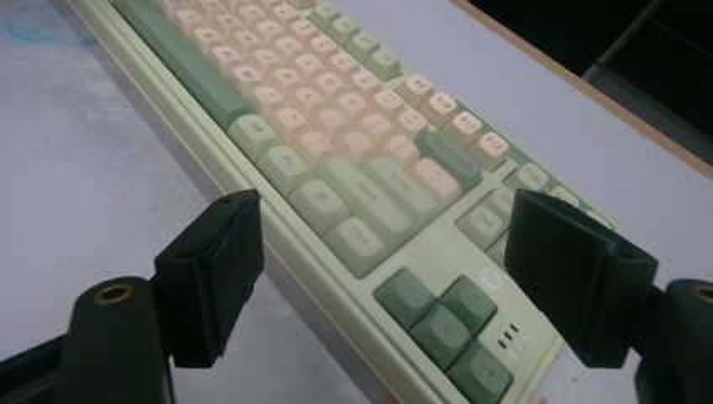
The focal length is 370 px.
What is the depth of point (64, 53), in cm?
20.3
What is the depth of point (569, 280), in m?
0.078
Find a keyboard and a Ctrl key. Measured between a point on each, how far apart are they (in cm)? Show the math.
Keyboard: pixel (384, 172), depth ≈ 17.3 cm
Ctrl key: pixel (352, 241), depth ≈ 14.6 cm
Difference in the image plane ≈ 3.3 cm
Depth difference = 17.3 − 14.6 = 2.7 cm
Straight-line distance = √(difference in the image plane² + depth difference²) = √(3.3² + 2.7²) = 4.3 cm
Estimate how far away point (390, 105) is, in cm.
20.2
